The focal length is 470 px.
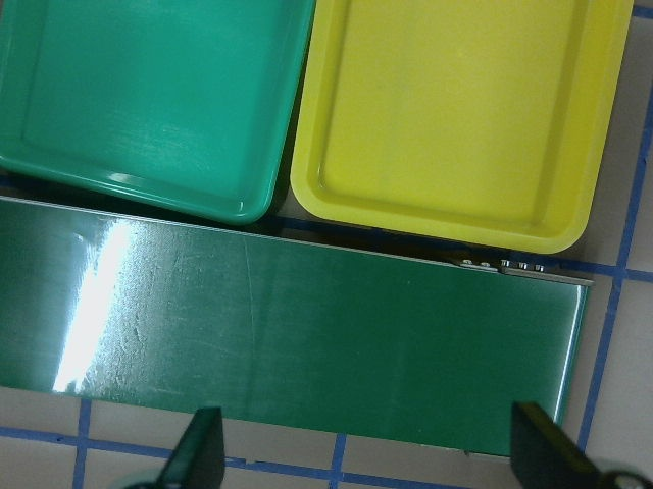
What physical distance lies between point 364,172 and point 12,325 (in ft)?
1.039

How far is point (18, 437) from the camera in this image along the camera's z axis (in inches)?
17.81

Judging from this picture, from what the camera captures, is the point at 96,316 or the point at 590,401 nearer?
the point at 96,316

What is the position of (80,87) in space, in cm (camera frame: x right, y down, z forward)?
(-22.1, -14.0, 42.0)

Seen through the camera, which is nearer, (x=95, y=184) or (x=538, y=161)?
(x=95, y=184)

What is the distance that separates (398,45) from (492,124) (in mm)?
111

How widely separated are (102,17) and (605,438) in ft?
2.020

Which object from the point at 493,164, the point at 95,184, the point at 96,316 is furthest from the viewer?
the point at 493,164

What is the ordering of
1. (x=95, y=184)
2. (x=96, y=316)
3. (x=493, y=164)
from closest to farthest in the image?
(x=96, y=316) → (x=95, y=184) → (x=493, y=164)

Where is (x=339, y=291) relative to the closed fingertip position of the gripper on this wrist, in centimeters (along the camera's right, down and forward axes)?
(-0.3, -2.0, 21.6)

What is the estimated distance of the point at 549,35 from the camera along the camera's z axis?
16.81 inches

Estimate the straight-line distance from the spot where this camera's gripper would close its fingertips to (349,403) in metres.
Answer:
0.236

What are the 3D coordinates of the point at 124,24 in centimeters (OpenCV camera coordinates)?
(-17.9, -19.4, 41.6)

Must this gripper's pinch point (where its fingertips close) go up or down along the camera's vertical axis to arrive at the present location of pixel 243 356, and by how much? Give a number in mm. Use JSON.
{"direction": "down", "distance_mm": 32}

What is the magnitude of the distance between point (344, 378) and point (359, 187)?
0.169 m

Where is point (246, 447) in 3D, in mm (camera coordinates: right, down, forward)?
(-80, 197, 459)

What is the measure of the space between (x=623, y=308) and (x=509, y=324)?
0.516 ft

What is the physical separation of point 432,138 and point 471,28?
10.3 centimetres

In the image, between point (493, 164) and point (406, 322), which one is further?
point (493, 164)

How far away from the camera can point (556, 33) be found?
1.400 ft

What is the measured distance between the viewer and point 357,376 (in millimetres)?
383

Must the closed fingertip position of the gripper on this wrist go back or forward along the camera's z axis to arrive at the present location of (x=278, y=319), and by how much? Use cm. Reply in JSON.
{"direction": "forward", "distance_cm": 21.7}

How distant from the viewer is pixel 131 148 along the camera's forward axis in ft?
1.400

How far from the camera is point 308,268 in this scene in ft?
1.227

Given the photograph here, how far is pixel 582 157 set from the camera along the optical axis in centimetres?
41.5

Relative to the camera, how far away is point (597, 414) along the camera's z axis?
46.3 cm

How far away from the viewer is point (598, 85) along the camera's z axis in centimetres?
40.9
